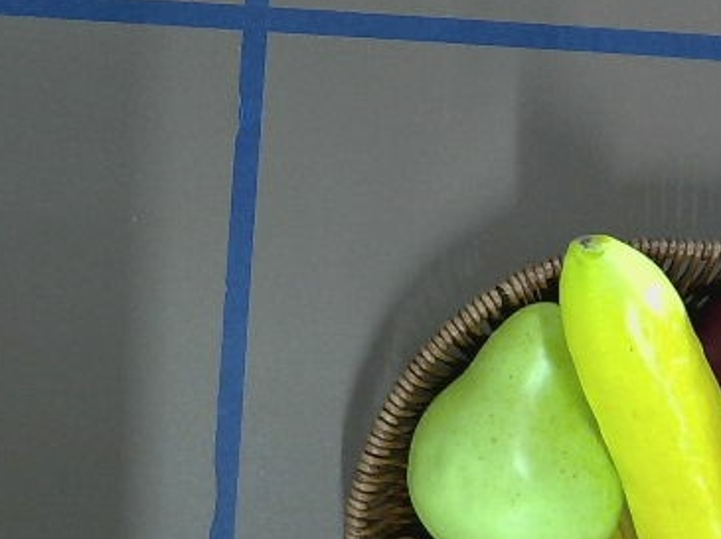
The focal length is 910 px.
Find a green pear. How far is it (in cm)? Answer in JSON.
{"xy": [514, 486], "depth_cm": 29.8}
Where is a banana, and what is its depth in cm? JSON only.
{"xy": [654, 397], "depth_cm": 28.4}
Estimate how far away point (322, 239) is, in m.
0.37
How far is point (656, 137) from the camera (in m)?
0.37
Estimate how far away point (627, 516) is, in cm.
31.4
